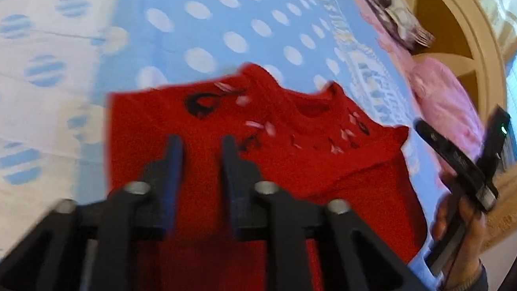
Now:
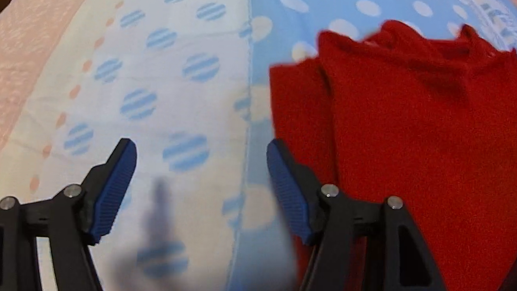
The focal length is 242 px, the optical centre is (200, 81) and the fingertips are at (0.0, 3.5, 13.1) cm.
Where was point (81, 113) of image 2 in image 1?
out of view
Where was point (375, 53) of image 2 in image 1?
[224, 99]
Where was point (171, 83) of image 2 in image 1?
[13, 84]
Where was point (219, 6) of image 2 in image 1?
[82, 2]
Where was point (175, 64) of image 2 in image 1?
[20, 61]
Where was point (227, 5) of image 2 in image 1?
[90, 4]
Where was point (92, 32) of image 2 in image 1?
out of view
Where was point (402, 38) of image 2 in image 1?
[259, 85]
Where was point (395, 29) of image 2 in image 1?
[254, 75]
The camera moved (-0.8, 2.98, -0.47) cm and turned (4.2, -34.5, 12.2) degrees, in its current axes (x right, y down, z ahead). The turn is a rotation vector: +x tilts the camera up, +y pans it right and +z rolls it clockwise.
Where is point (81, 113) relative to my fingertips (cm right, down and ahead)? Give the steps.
Same point in image 1: out of view, so can't triangulate
Estimated depth ≈ 18.4 cm
Right of the camera ≈ -10.0 cm
Down from the camera ≈ 2.7 cm
From the fingertips = (right, down, depth) - fingertips = (-10.0, 2.7, 18.4) - (0.0, 3.5, 13.1) = (-10.0, -0.8, 5.3) cm
Between the fingers? no
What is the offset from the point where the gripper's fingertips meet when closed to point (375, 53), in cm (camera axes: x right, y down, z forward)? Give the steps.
Same point in image 1: (224, 99)
Lens distortion: too large to triangulate
Estimated depth ≈ 14.6 cm
Right of the camera ≈ 13.2 cm
Down from the camera ≈ -2.0 cm
From the fingertips = (right, down, depth) - fingertips = (13.2, -2.0, 14.6) - (0.0, 3.5, 13.1) = (13.2, -5.5, 1.5) cm
Between the fingers? no
